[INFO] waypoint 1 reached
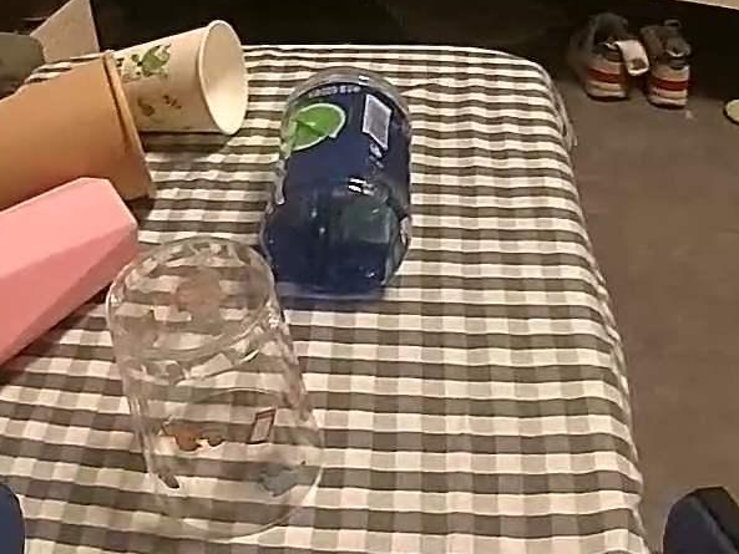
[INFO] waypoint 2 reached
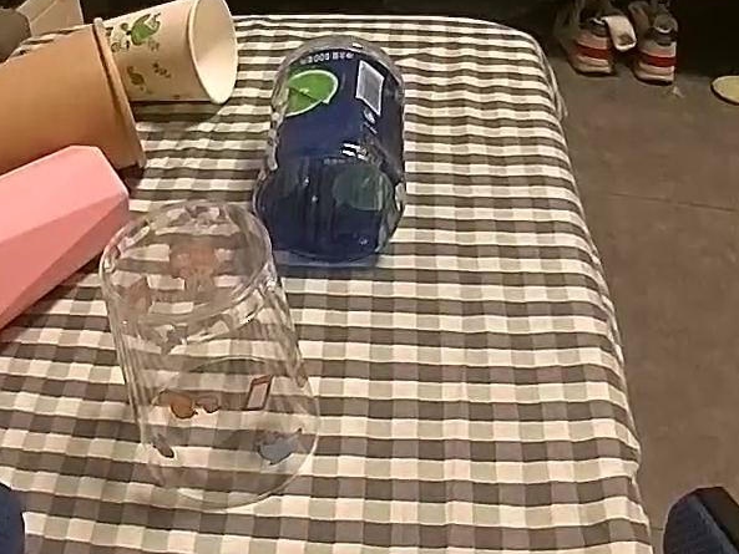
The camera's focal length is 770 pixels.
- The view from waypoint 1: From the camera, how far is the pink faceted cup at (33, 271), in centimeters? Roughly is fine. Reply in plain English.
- That's 32 centimetres.
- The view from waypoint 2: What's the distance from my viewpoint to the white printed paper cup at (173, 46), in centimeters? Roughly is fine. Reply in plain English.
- 42 centimetres.
